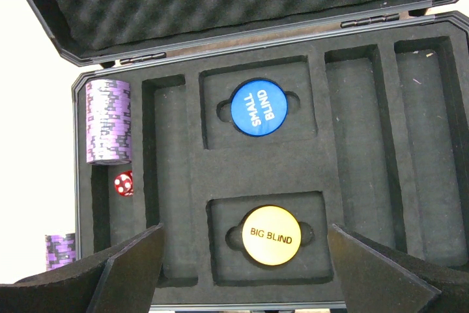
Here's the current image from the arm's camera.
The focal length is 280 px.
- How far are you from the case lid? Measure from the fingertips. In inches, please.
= 8.7
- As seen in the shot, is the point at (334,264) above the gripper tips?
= no
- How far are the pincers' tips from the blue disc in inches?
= 5.0
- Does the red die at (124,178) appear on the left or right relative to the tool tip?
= left
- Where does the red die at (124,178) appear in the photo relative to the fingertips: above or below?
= above
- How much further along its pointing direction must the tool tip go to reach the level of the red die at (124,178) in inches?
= 3.4
